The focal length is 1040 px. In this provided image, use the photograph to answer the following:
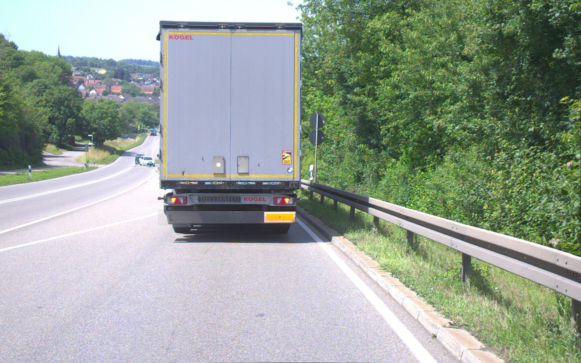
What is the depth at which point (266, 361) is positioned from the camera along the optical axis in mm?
7888

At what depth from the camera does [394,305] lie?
1089 cm

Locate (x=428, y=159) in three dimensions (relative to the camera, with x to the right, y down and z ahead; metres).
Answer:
(4.07, -0.53, 30.30)

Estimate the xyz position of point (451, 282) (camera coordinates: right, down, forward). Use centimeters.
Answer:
(181, 116, 1152)

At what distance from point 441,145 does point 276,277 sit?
16264mm

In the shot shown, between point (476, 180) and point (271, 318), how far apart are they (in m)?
10.6

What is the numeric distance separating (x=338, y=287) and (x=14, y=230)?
10387 millimetres

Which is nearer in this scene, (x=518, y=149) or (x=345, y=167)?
(x=518, y=149)

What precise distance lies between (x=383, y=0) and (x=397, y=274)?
2252 cm

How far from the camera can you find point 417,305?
33.9 feet

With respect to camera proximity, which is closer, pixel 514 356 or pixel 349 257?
pixel 514 356

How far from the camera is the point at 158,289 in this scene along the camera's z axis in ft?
39.7

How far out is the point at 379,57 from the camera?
107 feet

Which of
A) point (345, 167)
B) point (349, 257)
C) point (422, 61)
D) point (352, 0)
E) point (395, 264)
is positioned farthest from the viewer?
point (345, 167)

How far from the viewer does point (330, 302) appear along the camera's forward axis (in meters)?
11.1

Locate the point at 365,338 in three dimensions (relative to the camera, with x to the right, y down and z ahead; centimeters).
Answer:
(65, 136, 885)

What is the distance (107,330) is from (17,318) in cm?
107

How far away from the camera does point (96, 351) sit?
8.13 meters

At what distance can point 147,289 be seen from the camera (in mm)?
12355

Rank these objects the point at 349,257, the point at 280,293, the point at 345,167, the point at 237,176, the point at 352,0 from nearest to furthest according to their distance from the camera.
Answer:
the point at 280,293 → the point at 349,257 → the point at 237,176 → the point at 352,0 → the point at 345,167

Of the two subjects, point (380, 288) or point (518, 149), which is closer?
point (380, 288)

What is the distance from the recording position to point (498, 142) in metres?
20.0

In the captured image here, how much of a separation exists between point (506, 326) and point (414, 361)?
110cm
